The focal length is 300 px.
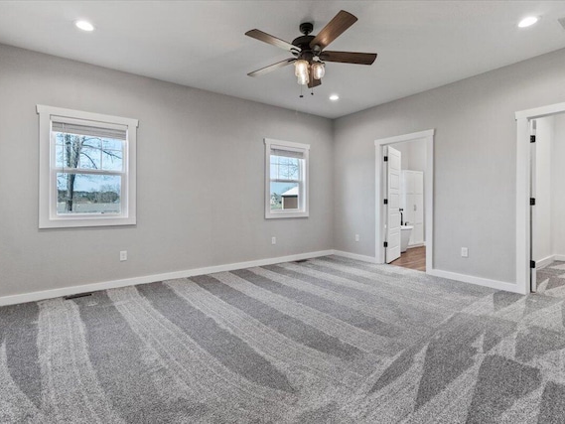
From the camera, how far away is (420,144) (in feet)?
26.1

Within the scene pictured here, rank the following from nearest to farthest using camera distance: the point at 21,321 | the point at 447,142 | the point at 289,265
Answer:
the point at 21,321
the point at 447,142
the point at 289,265

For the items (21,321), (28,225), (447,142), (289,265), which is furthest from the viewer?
(289,265)

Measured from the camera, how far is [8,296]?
3.31 metres

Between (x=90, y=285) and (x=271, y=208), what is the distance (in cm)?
291

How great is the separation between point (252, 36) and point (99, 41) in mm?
1927

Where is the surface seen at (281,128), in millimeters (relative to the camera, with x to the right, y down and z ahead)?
(-13, -1522, 5489)

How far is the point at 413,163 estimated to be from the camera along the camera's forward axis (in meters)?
8.04

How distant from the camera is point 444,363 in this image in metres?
2.05

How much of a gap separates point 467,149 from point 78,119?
502 cm

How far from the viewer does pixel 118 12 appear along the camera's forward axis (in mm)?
2701

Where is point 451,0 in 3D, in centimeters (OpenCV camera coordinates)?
(141, -176, 248)

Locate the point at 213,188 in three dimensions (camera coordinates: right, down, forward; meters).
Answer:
(-1.07, -0.37, 4.72)

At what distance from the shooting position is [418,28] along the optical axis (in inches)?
114

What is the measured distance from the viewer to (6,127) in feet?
10.8

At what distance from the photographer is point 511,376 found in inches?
74.7

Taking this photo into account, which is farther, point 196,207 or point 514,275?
point 196,207

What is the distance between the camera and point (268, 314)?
9.86 ft

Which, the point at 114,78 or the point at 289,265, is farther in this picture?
the point at 289,265

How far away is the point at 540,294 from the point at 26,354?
512 cm

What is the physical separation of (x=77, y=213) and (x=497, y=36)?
5.08m

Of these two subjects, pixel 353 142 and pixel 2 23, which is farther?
pixel 353 142

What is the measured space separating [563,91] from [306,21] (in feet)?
9.65
